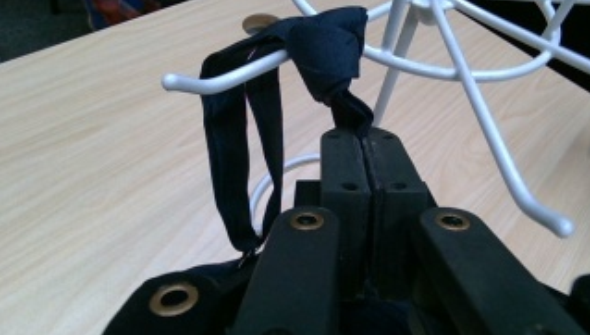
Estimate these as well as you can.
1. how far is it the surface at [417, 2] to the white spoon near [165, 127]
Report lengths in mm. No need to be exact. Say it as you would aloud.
not in this picture
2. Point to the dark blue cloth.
[326, 45]
